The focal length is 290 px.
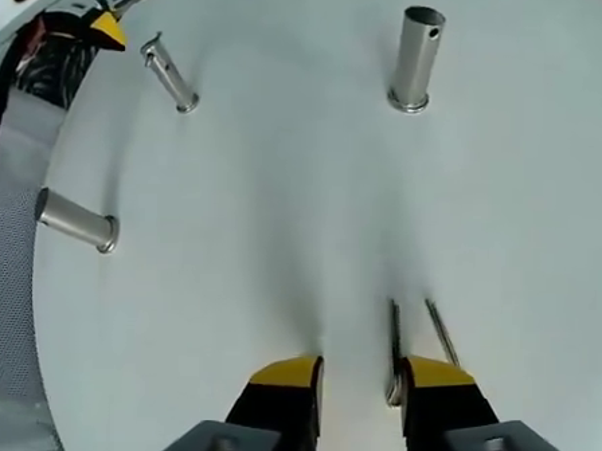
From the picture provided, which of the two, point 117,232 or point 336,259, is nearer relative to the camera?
point 336,259

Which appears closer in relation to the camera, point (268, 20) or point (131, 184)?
point (131, 184)

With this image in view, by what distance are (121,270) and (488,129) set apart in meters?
0.248

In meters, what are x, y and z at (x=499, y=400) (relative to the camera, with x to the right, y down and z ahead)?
(0.096, 0.089, 0.098)

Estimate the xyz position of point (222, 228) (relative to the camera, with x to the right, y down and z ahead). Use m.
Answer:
(-0.043, 0.002, 0.152)

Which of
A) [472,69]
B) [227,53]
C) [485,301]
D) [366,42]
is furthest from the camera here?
[227,53]

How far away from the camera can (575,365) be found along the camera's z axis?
9.0cm

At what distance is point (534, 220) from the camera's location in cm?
12.1

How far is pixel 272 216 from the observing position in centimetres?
14.9

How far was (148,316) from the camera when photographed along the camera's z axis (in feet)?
0.478

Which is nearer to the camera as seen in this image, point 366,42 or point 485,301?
point 485,301

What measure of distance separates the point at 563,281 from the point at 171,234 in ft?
0.750

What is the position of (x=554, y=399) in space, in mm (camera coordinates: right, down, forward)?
(135, 98, 88)

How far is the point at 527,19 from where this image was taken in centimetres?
17.4

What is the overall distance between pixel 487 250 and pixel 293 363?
0.353 ft

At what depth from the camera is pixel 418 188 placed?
139 mm

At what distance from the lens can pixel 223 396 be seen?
0.412 feet

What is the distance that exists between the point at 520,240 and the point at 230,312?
0.157 metres

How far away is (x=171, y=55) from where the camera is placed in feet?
0.724

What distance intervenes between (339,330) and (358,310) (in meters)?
0.013

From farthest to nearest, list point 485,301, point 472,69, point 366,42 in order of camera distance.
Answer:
point 366,42
point 472,69
point 485,301

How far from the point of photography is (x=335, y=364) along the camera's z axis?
0.121 metres

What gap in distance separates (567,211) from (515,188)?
0.043 metres
